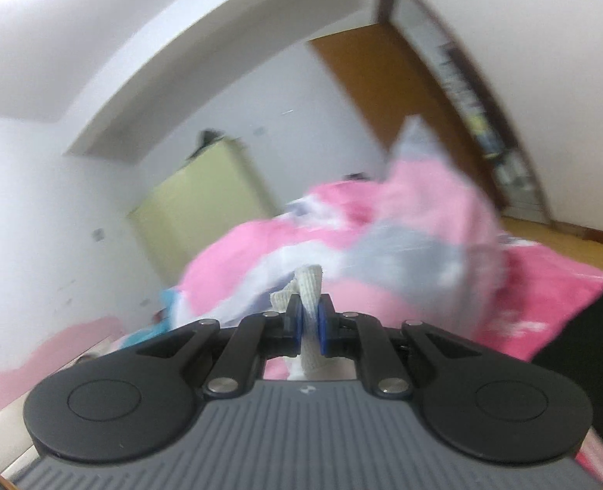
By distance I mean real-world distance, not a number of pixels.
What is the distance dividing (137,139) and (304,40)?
6.589 ft

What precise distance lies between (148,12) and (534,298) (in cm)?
264.3

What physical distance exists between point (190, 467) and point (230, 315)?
60.8cm

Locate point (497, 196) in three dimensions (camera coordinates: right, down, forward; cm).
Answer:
(174.4, -42.0, 213.0)

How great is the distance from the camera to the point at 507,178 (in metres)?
2.256

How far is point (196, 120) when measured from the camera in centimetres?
250.6

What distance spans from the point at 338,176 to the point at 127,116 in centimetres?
229.0

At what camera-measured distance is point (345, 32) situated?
6.212ft

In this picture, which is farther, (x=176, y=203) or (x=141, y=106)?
(x=141, y=106)

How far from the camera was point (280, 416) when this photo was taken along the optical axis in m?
0.050

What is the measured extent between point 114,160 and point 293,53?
6.629 feet

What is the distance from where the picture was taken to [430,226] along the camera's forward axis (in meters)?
0.426

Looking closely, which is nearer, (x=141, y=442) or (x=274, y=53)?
(x=141, y=442)

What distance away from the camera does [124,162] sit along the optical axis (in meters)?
2.505

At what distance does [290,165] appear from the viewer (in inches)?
95.77

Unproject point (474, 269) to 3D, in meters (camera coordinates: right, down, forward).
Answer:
(0.265, 0.039, 0.385)

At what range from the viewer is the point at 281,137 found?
94.55 inches

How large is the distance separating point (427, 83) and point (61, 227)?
120.80 inches

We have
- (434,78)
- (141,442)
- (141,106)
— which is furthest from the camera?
(141,106)

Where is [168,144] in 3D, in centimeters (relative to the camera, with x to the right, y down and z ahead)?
(-135.9, -100.8, 259.4)

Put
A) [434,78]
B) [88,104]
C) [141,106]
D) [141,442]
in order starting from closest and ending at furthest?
[141,442] < [88,104] < [434,78] < [141,106]

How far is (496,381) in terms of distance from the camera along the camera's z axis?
51mm

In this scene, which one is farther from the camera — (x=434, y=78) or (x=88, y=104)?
(x=434, y=78)
